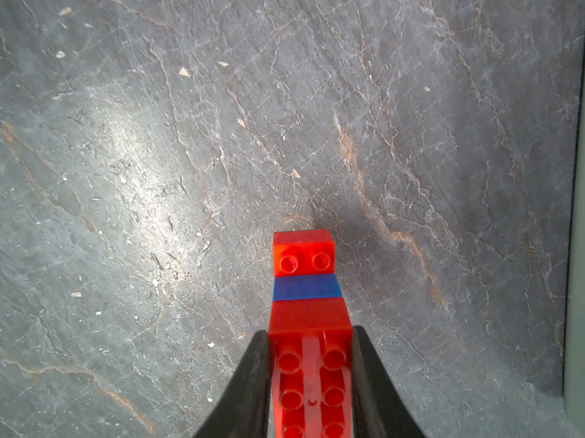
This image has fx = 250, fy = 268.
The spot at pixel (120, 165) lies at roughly 16.5 cm from the camera.
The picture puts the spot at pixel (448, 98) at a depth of 16.0 cm.
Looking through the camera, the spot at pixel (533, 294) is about 20.8 cm away.
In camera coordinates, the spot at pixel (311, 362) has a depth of 9.1 cm.
